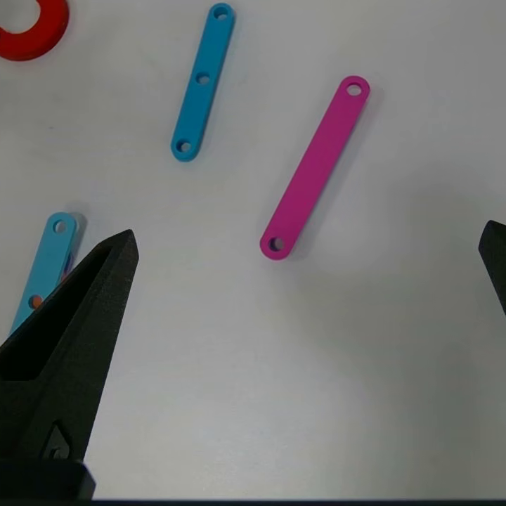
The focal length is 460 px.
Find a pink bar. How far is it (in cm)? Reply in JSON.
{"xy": [290, 216], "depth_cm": 27.8}
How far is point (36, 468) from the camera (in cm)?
6.3
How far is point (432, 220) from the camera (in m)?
0.281
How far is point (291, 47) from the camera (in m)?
0.315
